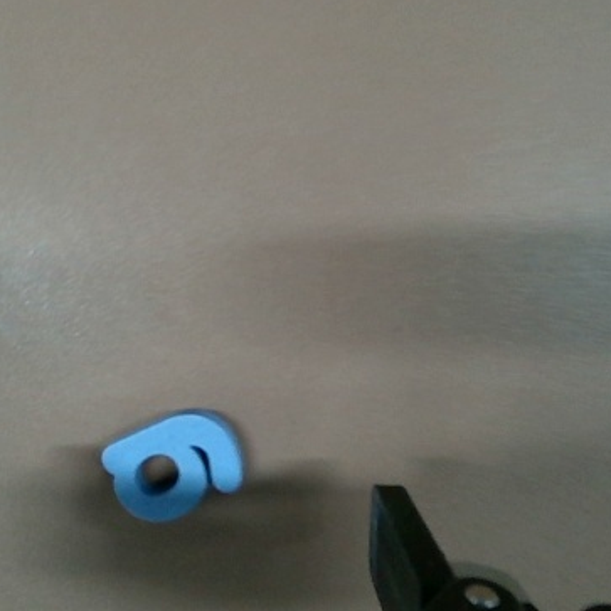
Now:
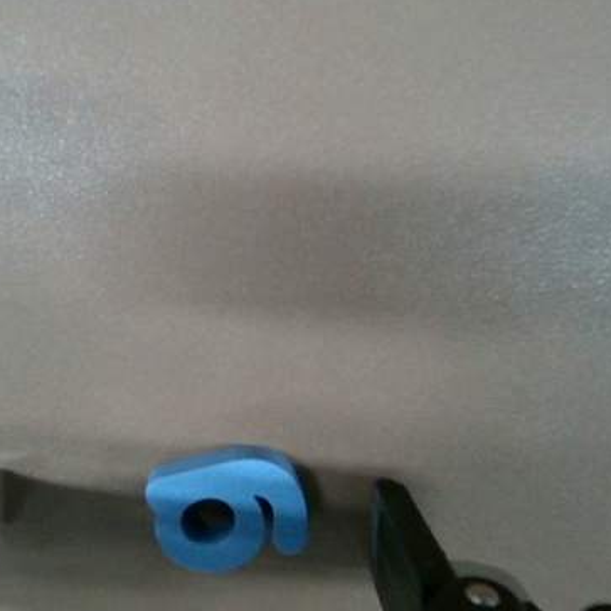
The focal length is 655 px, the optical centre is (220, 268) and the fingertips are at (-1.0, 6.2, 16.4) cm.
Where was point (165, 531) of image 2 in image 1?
[122, 488]
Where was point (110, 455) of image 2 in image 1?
[74, 434]
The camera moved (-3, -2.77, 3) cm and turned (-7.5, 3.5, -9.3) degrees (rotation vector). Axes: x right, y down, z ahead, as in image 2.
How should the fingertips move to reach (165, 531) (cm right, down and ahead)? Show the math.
Match in image 1: (122, 488)
Lens distortion: small
Corrected for the turn = (122, 488) rotated by (7.5, -3.5, 9.3) degrees = (58, 377)
Parallax in y = 377 - 531 = -154 px
Pixels from centre = 377 - 268 = 109 px
Depth = (focal length * move down - pixels from centre * move ahead) / parallax = (655 * (-2.77) - 109 * 3) / (-154) = (-1814.35 - 327) / (-154) = -2141.35 / (-154) = 13.9 cm
Right of the camera = (x - centre x) * depth / focal length = (165 - 220) * 13.9 / 655 = -1.2 cm
Down from the camera = (y - centre y) * depth / focal length = (531 - 268) * 13.9 / 655 = 5.6 cm
From the fingertips = (right, down, depth) - fingertips = (-1.2, 5.6, 13.9) - (-1.0, 6.2, 16.4) = (-0.2, -0.6, -2.5) cm
Between the fingers? yes
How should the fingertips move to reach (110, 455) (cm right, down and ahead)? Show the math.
Match in image 1: (74, 434)
Lens distortion: small
Corrected for the turn = (74, 434) rotated by (7.5, -3.5, 9.3) degrees = (17, 319)
Parallax in y = 319 - 455 = -136 px
Pixels from centre = 319 - 268 = 51 px
Depth = (focal length * move down - pixels from centre * move ahead) / parallax = (655 * (-2.77) - 51 * 3) / (-136) = (-1814.35 - 153) / (-136) = -1967.35 / (-136) = 14.5 cm
Right of the camera = (x - centre x) * depth / focal length = (110 - 220) * 14.5 / 655 = -2.4 cm
Down from the camera = (y - centre y) * depth / focal length = (455 - 268) * 14.5 / 655 = 4.1 cm
From the fingertips = (right, down, depth) - fingertips = (-2.4, 4.1, 14.5) - (-1.0, 6.2, 16.4) = (-1.4, -2.1, -1.9) cm
Between the fingers? no
